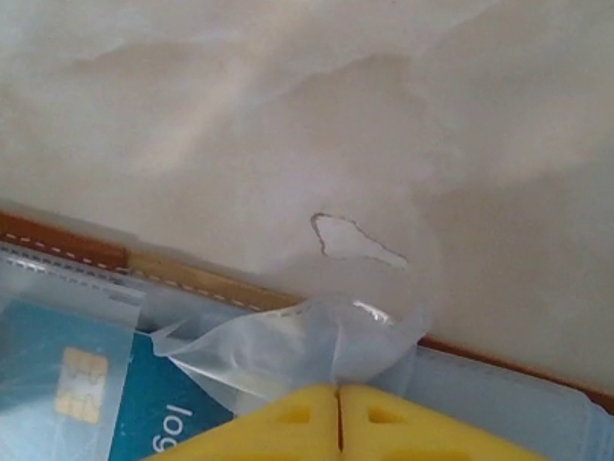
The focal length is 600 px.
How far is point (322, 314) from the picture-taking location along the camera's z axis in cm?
9.2

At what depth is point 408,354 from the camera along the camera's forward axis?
0.311 feet

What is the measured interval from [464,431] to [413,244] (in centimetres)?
3.1

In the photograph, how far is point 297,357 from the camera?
9.1cm

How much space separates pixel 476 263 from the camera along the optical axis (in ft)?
0.311

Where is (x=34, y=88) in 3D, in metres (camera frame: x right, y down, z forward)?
(-0.048, -0.025, 0.106)

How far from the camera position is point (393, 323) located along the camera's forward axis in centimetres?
9.7

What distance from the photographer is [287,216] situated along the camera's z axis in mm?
100

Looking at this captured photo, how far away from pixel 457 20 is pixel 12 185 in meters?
0.082

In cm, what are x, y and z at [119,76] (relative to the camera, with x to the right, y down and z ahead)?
(-3.2, -2.7, 10.2)

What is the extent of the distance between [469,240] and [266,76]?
4.2 centimetres

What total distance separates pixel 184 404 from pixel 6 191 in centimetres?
5.1

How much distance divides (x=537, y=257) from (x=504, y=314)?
11mm

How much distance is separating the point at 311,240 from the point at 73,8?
2.27 inches

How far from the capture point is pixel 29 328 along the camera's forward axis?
0.337 ft

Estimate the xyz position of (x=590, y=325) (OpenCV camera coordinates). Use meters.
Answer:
(0.045, 0.015, 0.093)

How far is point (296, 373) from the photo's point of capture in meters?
0.092

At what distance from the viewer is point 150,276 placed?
10.5cm
